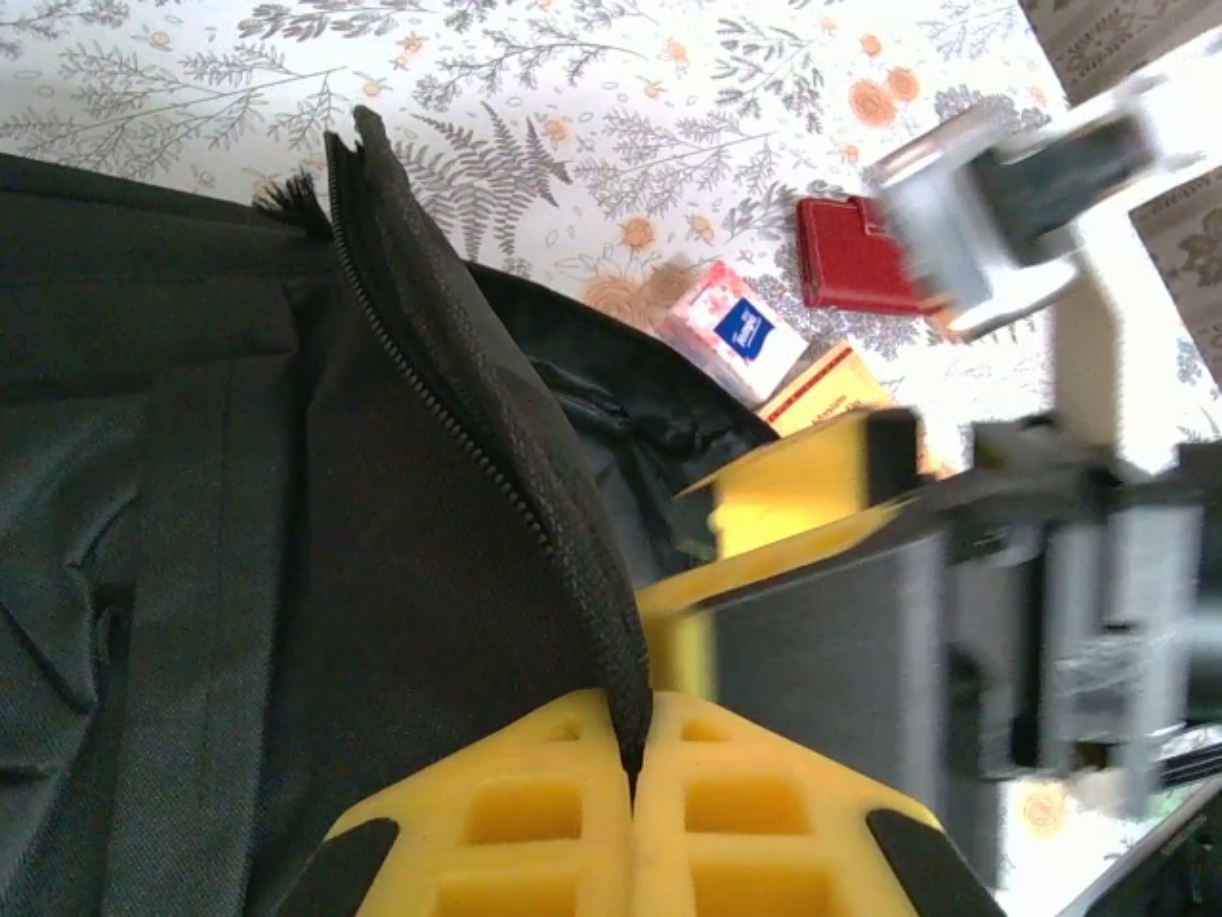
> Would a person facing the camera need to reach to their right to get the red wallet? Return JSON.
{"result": "no"}
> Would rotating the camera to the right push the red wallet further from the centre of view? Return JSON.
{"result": "no"}
